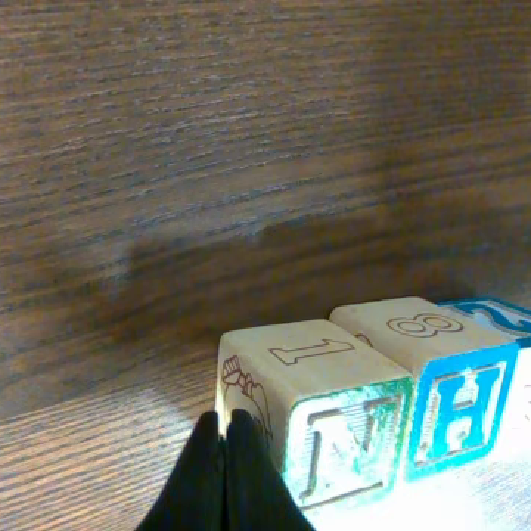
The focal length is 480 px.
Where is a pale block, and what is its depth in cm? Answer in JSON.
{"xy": [456, 354], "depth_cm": 10.1}
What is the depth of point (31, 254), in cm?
8.7
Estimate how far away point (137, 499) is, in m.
0.112
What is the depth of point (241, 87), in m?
0.095
